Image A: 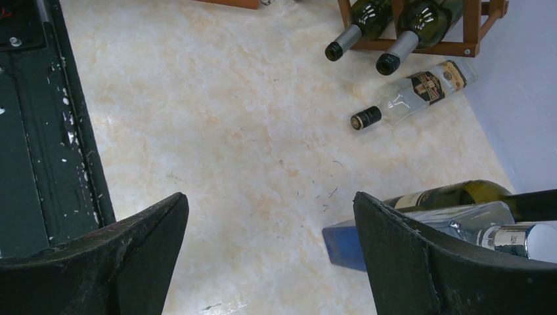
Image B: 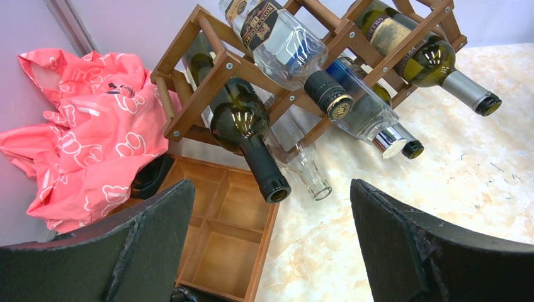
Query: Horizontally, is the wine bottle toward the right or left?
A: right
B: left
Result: A
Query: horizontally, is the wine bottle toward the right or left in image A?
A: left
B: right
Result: B
